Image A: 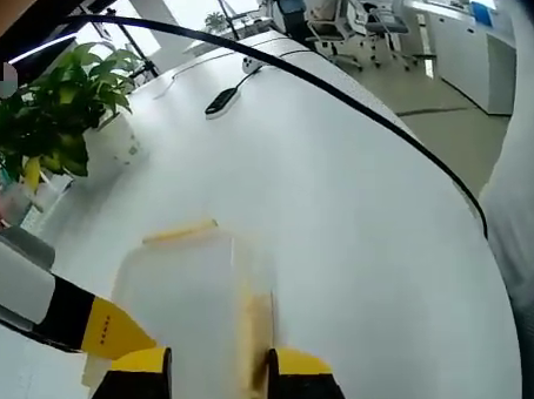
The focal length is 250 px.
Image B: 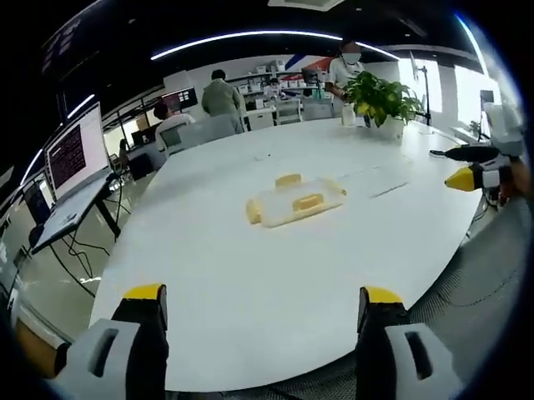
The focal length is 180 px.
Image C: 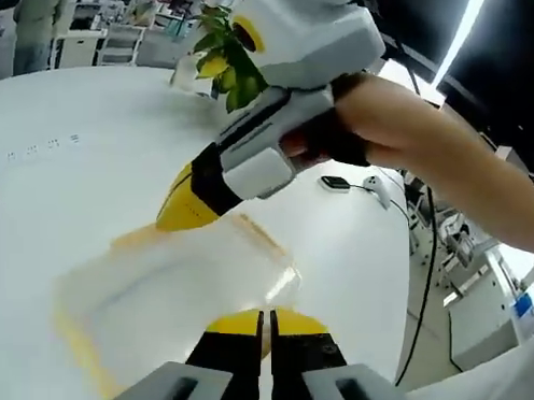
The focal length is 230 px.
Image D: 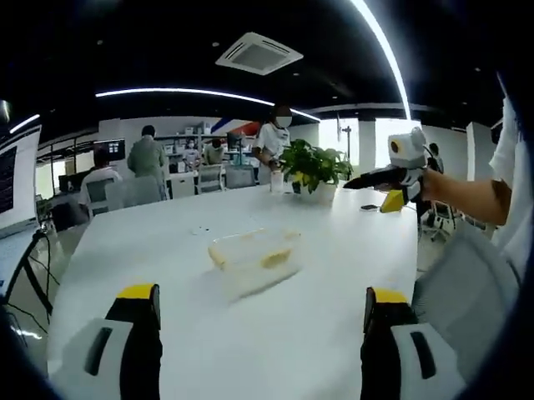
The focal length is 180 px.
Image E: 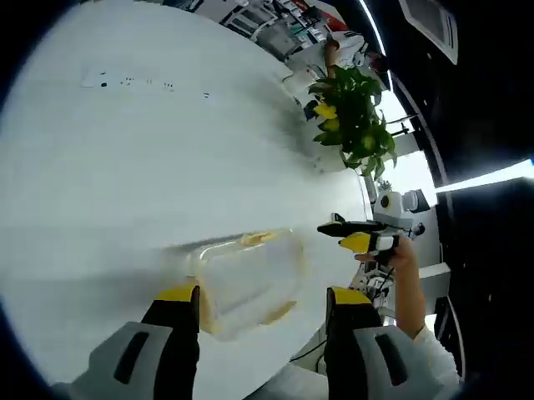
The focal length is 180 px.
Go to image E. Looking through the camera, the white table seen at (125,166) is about 7 inches away.
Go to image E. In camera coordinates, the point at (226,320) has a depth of 9 inches.
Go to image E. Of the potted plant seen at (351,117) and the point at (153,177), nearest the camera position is the point at (153,177).
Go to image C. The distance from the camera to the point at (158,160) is 13 inches.
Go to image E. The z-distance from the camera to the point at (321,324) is 16 inches.
